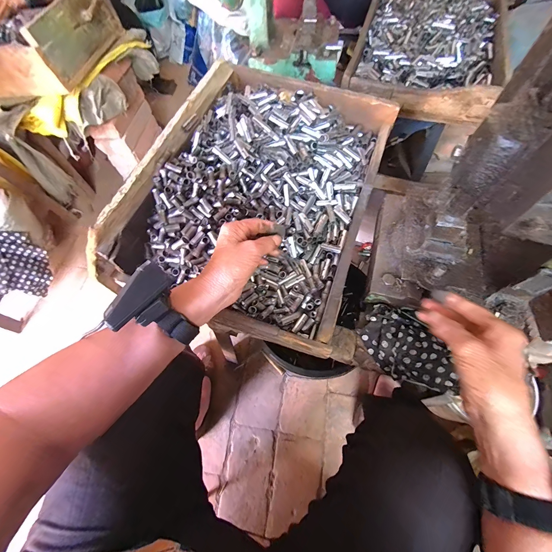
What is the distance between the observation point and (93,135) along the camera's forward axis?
888 millimetres

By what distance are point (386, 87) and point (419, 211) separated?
31.6cm

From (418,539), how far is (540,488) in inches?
4.85

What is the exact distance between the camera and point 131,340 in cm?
27.5

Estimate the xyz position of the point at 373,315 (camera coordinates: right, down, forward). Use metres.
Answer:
(0.155, 0.063, 0.433)

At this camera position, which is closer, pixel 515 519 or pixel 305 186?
pixel 515 519

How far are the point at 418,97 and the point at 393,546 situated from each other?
28.56 inches

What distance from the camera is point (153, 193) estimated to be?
423 mm

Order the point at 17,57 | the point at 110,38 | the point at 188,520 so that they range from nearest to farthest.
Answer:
the point at 188,520
the point at 17,57
the point at 110,38

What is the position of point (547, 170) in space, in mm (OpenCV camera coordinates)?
(215, -83, 216)

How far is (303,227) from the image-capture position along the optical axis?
0.485 m

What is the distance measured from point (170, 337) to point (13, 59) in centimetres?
82.0

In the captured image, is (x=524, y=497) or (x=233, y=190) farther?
(x=233, y=190)

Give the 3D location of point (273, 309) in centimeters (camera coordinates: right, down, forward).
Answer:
(-0.3, 5.3, 43.4)

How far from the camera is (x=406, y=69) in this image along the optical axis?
0.638m

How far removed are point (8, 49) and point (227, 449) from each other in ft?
3.499

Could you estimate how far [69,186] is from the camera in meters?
0.995

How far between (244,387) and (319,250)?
0.483 m

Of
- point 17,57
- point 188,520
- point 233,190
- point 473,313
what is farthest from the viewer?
point 17,57

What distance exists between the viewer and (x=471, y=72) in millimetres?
597

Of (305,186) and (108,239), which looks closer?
(108,239)

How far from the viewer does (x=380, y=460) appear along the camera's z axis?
332 millimetres

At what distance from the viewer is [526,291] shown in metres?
0.363
